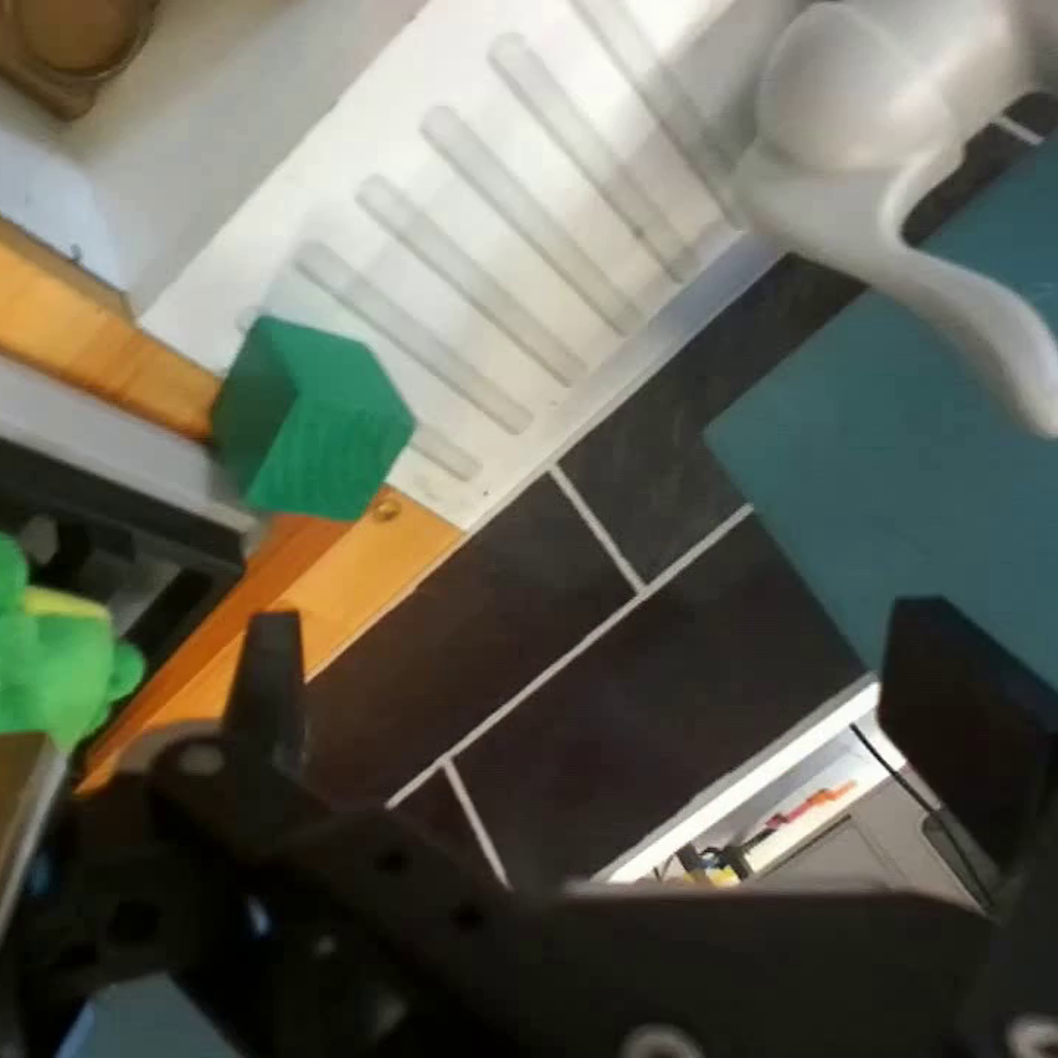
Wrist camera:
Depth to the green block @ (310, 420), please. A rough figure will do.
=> 21 cm.
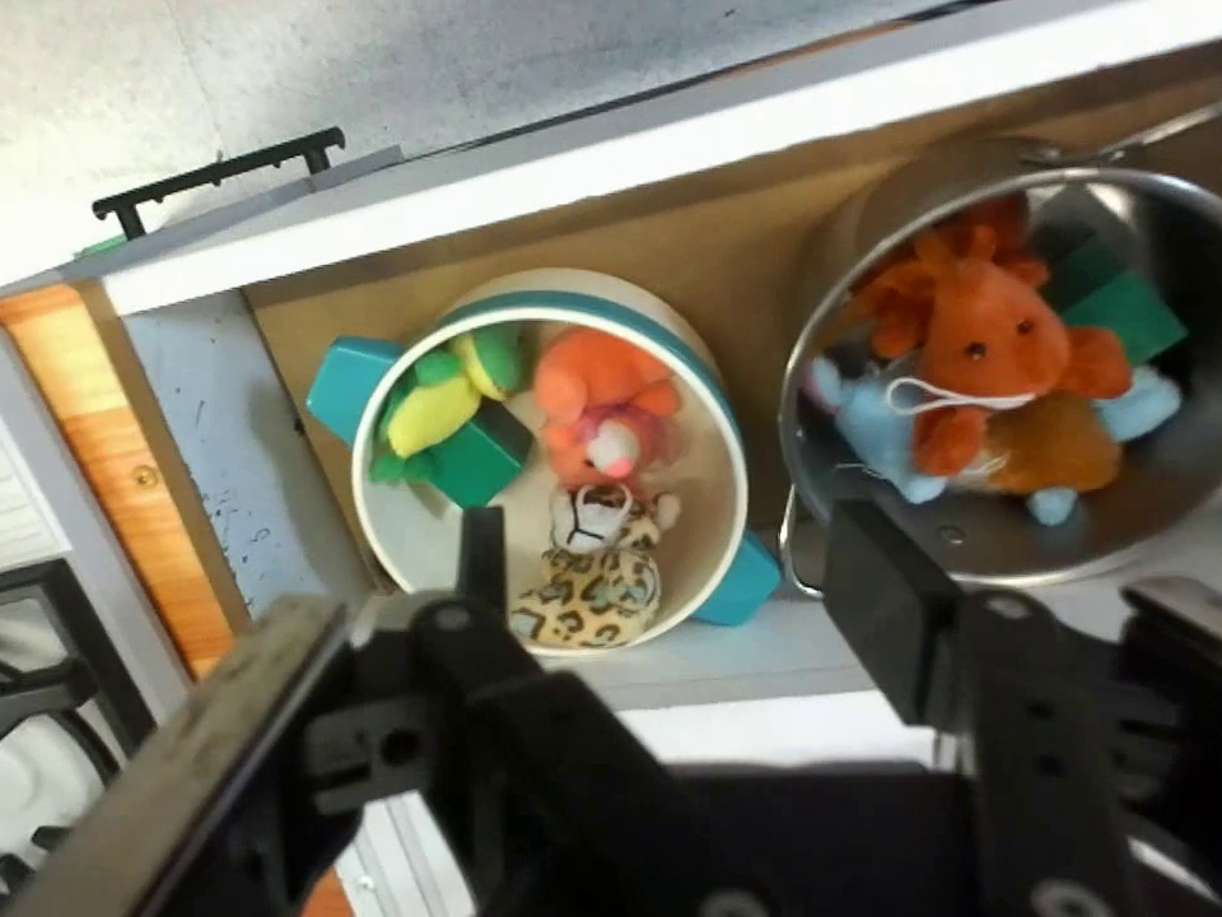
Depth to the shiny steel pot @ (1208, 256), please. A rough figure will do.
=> 26 cm.
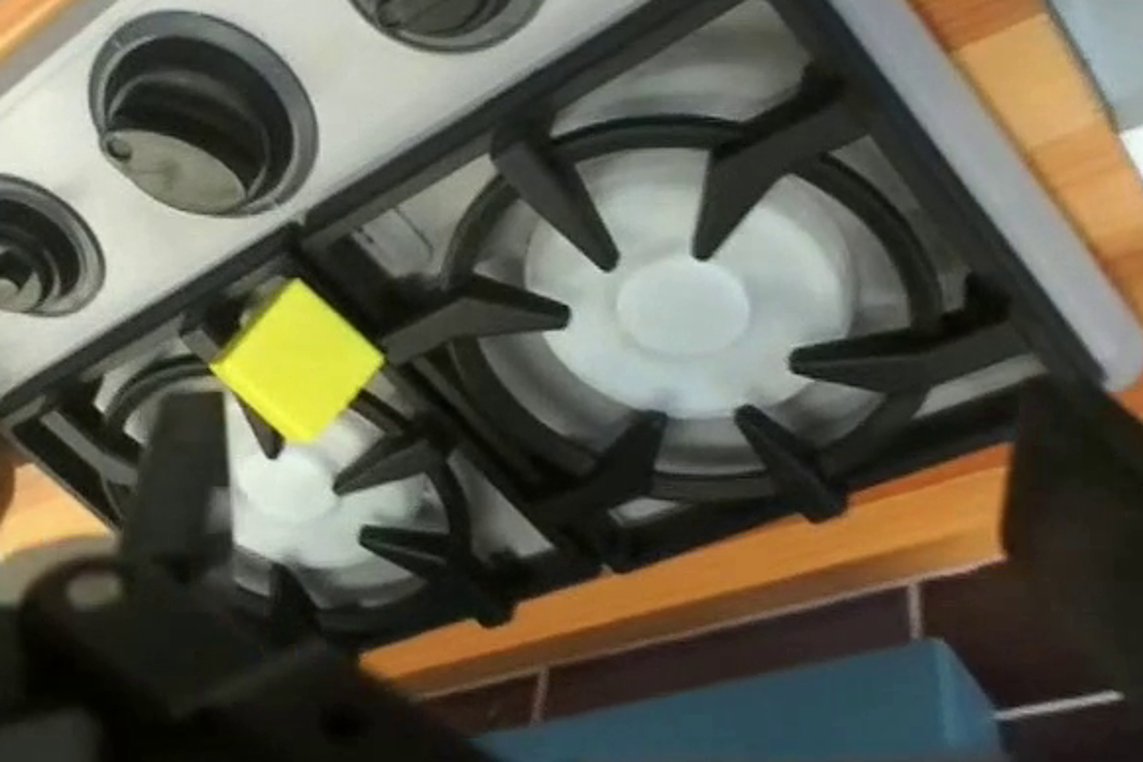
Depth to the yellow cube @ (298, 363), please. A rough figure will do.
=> 35 cm.
